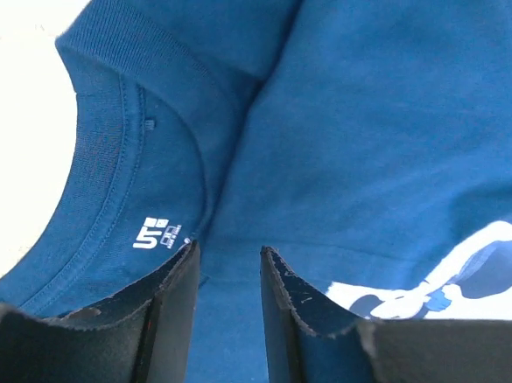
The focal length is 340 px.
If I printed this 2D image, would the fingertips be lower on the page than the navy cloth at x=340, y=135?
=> Yes
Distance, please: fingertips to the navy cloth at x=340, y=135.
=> About 3.2 inches
